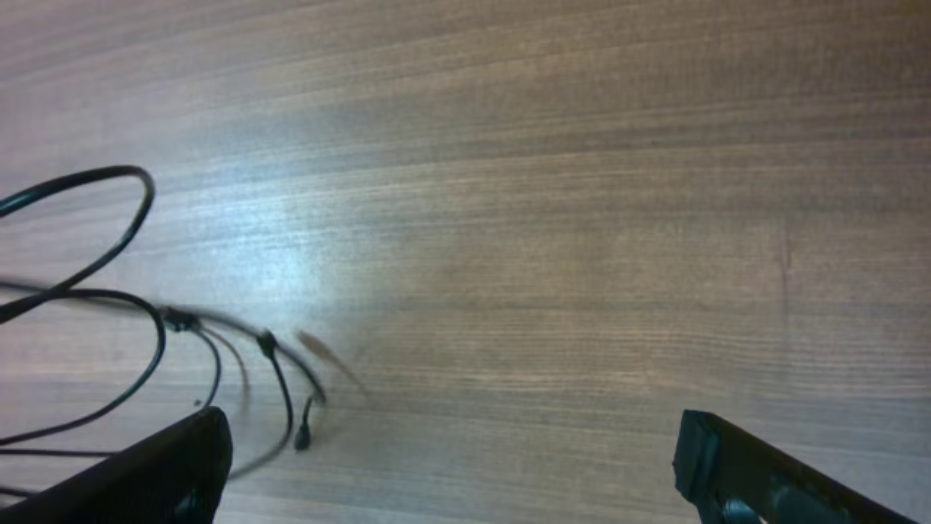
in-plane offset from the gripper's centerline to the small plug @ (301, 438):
Left: 4.5 in, down: 7.2 in.
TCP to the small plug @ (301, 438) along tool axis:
7.0 in.
